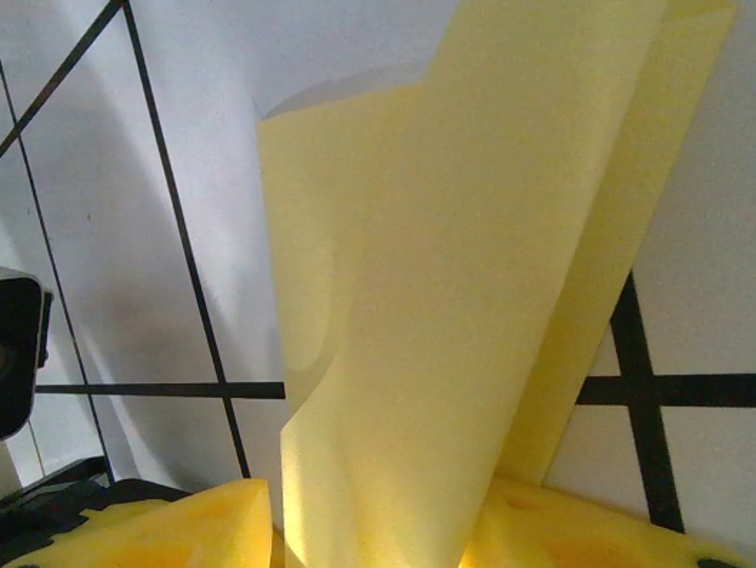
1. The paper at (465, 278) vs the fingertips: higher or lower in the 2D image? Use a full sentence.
The paper at (465, 278) is higher in the 2D image.
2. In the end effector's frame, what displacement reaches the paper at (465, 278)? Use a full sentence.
I can touch the paper at (465, 278) with my fingertips by moving 1.3 centimeters to the right, 4.1 centimeters up and 0.1 centimeters forward.
